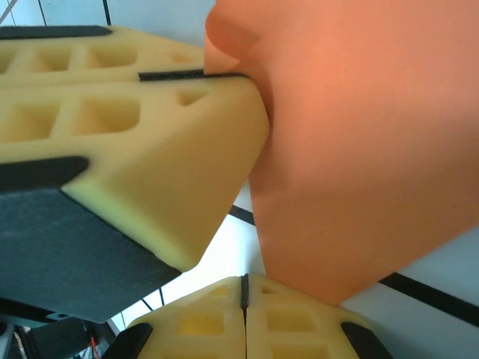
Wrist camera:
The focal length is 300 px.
The vertical component of the orange paper at x=364, y=179's offset from the gripper axis, in the wrist image, is 2in up.
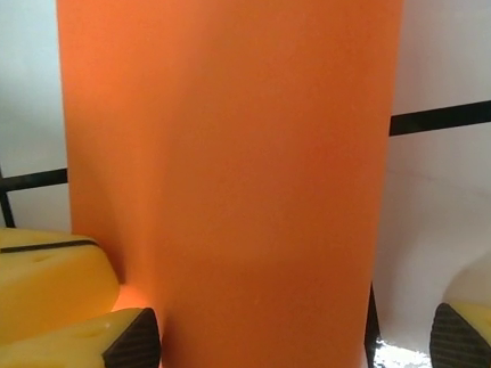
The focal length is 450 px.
The vertical component of the orange paper at x=229, y=41's offset from the gripper axis, in the wrist image, is 2in up.
